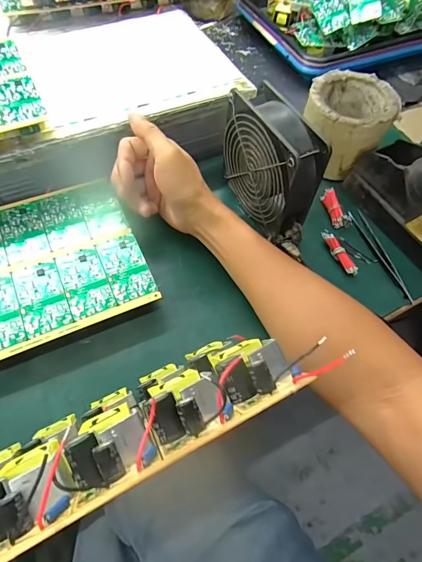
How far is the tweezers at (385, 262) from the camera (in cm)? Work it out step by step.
Edge pixels: (351, 211), (414, 303)
True span parallel to the image plane: about 12.2 cm
Span in pixels = sqrt((414 - 351)^2 + (303 - 211)^2) = 112 px
Focal length: about 360 px
Distance from the camera = focal length * true span / span in pixels = 360 * 12.2 / 112 = 39.2 cm
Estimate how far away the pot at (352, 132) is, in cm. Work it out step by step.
Edge pixels: (341, 70), (341, 181)
True span parallel to the image plane: about 13.6 cm
Span in pixels = 181 - 70 = 111 px
Distance from the camera = focal length * true span / span in pixels = 360 * 13.6 / 111 = 44.1 cm
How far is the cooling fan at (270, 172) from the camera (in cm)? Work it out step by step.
Edge pixels: (275, 89), (275, 245)
True span parallel to the image plane: about 16.4 cm
Span in pixels = 245 - 89 = 156 px
Distance from the camera = focal length * true span / span in pixels = 360 * 16.4 / 156 = 37.8 cm
